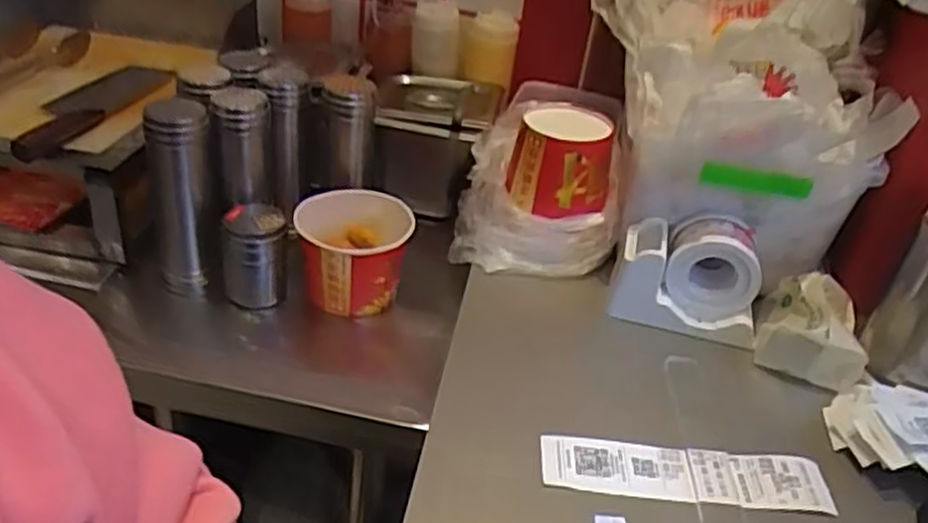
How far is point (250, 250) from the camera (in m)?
0.826
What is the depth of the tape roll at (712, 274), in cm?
80.1
